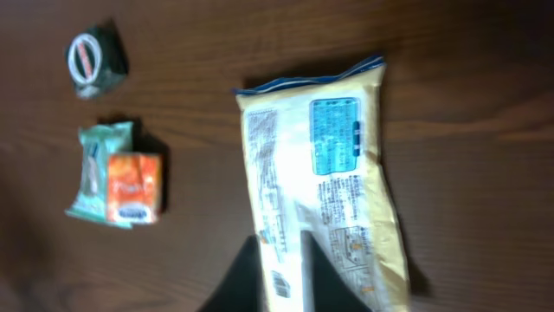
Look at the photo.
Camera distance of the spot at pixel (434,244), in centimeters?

22.6 cm.

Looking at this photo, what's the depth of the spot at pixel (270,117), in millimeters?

226 mm.

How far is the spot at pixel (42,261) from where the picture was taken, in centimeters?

41.4 cm.

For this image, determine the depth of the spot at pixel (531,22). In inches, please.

7.7 in.

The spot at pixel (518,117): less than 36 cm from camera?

Yes.

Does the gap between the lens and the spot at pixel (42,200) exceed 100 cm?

No.

